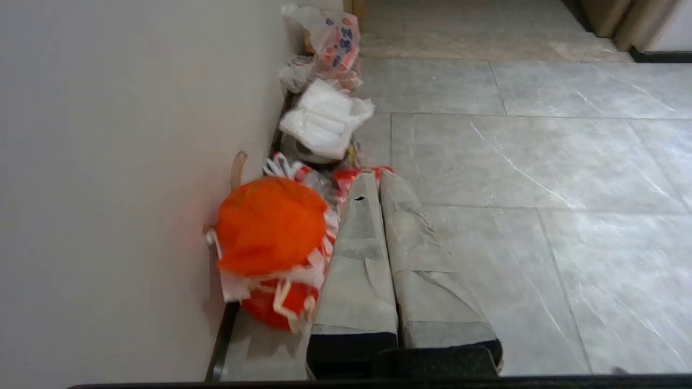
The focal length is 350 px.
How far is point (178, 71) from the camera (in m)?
0.535
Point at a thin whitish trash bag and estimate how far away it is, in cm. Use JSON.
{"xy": [327, 115], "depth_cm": 102.3}
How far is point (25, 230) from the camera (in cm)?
31.2
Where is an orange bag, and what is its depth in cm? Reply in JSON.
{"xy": [270, 226], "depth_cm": 58.1}
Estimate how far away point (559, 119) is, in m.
1.193
